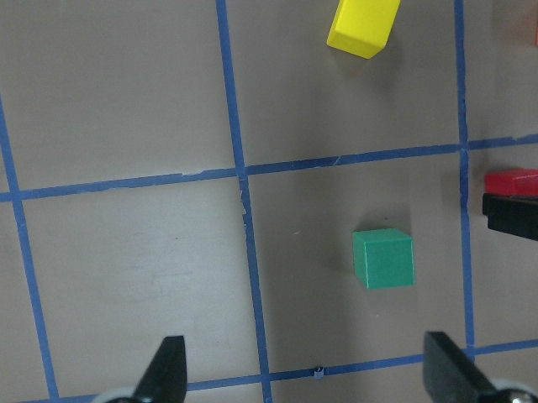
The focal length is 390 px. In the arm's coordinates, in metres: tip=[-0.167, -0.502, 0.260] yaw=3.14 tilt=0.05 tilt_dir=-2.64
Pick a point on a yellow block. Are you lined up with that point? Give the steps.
Yellow block: at (363, 25)
Where the gripper would land: (273, 234)
Error right in the picture ≈ 0.084 m
Error up in the picture ≈ 0.199 m
Picture right, in the arm's axes = (cos(yaw), sin(yaw)) = (cos(3.14), sin(3.14)) = (-1.000, 0.002)
Picture up, in the arm's axes = (-sin(yaw), cos(yaw)) = (-0.002, -1.000)
Move = error right * picture right + error up * picture up = 0.084 * (-1.000, 0.002) + 0.199 * (-0.002, -1.000) = (-0.084, -0.199) m
Target = tip + move = (-0.167, -0.502) + (-0.084, -0.199) = (-0.251, -0.701) m
Distance to move = sqrt((-0.084)^2 + (-0.199)^2) = 0.216 m
Lined up (within 0.02 m)? 0.216 >= 0.02, so no
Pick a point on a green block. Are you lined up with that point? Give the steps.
Green block: at (382, 258)
Where the gripper would land: (273, 234)
Error right in the picture ≈ 0.105 m
Error up in the picture ≈ -0.018 m
Picture right, in the arm's axes = (cos(yaw), sin(yaw)) = (cos(3.14), sin(3.14)) = (-1.000, 0.002)
Picture up, in the arm's axes = (-sin(yaw), cos(yaw)) = (-0.002, -1.000)
Move = error right * picture right + error up * picture up = 0.105 * (-1.000, 0.002) + (-0.018) * (-0.002, -1.000) = (-0.105, 0.018) m
Target = tip + move = (-0.167, -0.502) + (-0.105, 0.018) = (-0.272, -0.484) m
Distance to move = sqrt((-0.105)^2 + 0.018^2) = 0.107 m
Lined up (within 0.02 m)? 0.107 >= 0.02, so no
